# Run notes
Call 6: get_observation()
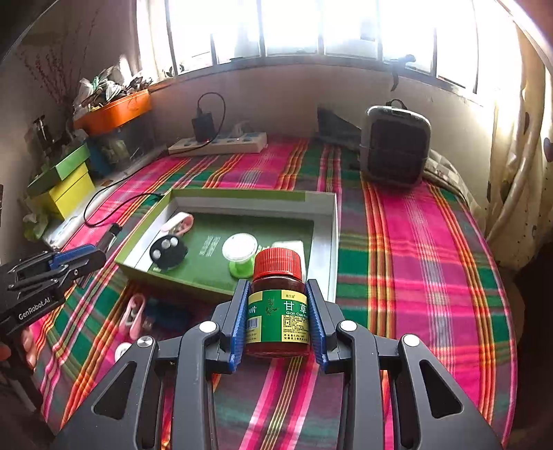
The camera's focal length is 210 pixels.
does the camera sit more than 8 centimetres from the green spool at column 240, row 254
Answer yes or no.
Yes
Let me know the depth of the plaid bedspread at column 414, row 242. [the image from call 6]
Roughly 22.8 centimetres
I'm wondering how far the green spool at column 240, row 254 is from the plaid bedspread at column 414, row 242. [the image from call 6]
Roughly 21.2 centimetres
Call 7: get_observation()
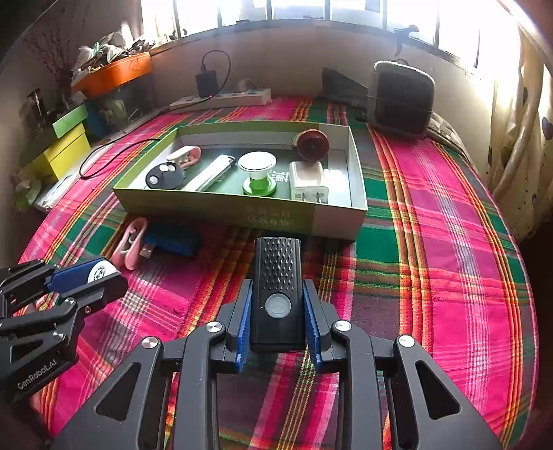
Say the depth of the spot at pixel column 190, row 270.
Roughly 15.1 centimetres
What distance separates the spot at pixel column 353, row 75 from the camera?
Roughly 37.6 centimetres
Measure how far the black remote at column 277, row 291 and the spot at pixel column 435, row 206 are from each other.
Roughly 20.4 centimetres
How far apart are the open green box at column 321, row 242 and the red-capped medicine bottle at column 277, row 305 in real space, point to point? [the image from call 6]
Roughly 15.5 centimetres
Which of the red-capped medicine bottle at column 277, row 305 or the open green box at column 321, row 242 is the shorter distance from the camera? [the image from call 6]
The red-capped medicine bottle
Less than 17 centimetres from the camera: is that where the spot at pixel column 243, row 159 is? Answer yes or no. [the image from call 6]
No
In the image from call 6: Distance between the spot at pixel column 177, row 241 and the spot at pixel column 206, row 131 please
Roughly 34.2 centimetres
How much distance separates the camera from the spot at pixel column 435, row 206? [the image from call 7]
Roughly 18.6 centimetres
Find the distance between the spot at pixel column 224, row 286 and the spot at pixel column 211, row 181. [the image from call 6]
Roughly 22.0 centimetres
